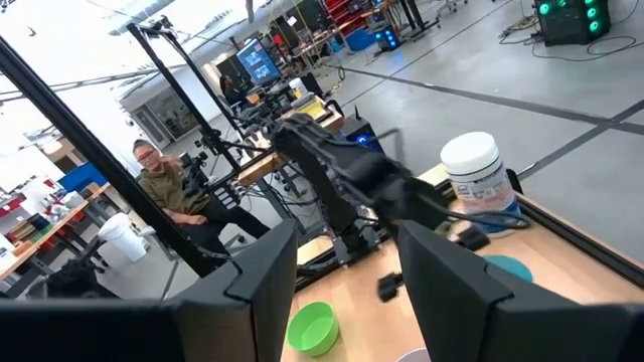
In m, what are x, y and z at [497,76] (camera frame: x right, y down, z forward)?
(1.815, -1.060, 3.315)

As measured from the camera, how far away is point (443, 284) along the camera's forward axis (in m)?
0.076

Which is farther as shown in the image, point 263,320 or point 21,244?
point 21,244

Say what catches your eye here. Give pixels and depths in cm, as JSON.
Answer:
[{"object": "table", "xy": [392, 327], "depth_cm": 65.2}]

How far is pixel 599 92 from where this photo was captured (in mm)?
2315

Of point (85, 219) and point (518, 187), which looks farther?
point (85, 219)

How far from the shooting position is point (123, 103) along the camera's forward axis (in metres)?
4.627

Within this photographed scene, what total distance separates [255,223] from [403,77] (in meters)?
3.432

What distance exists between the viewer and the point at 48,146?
165.12 inches

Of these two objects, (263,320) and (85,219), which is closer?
(263,320)

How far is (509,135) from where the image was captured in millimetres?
2460

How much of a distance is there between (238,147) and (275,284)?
7.239 ft

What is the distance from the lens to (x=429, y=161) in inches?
106.85

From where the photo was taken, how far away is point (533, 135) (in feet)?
7.601

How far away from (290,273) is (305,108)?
253.2cm

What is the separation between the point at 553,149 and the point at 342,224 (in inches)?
77.39

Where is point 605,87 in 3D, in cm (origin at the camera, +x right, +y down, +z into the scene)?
(204.5, -66.3, 231.7)

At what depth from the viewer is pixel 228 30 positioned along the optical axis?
16.883 feet
